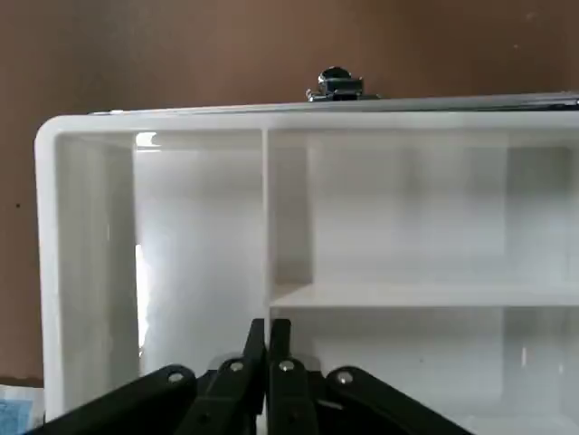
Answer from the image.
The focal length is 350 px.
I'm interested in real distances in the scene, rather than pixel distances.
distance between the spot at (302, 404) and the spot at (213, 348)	0.098 meters.
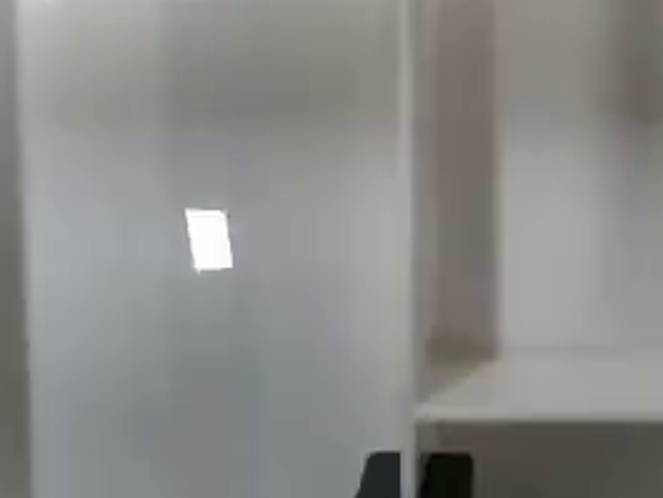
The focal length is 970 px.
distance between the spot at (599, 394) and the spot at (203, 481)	0.071 meters.
